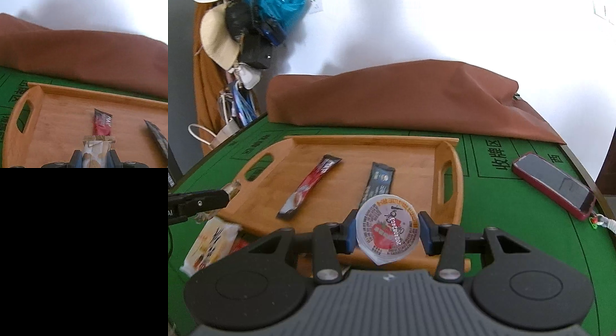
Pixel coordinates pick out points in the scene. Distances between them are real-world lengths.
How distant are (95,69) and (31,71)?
0.17 metres

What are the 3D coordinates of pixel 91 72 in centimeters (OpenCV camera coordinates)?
(2.0, -3.0, 51.8)

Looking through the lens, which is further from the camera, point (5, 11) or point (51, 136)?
point (5, 11)

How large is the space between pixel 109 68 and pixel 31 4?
0.64 m

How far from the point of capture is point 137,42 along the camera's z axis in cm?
60.6

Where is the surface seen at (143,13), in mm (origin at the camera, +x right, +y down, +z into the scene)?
(301, -372, 918)

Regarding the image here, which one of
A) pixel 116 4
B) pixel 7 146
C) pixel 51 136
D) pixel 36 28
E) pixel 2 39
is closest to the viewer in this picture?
pixel 7 146

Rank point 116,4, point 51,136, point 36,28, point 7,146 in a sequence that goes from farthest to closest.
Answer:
point 116,4
point 36,28
point 51,136
point 7,146

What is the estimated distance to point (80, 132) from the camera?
0.31 m

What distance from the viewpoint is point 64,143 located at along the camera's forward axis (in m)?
0.28

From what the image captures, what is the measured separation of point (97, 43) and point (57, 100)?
0.24 meters

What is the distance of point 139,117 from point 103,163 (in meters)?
0.29

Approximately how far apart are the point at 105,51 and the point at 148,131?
285 mm

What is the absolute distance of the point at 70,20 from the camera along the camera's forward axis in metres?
0.95

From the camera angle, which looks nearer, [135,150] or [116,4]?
[135,150]

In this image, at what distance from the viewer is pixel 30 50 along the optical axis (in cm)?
50.9

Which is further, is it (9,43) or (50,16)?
(50,16)

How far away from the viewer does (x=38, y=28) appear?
676 millimetres

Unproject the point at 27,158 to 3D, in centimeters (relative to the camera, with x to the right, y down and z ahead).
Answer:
(-7.9, 10.0, 24.2)

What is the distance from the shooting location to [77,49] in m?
0.53

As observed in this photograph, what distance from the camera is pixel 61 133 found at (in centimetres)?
30.2

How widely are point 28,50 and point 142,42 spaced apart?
363mm

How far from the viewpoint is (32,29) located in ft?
2.03
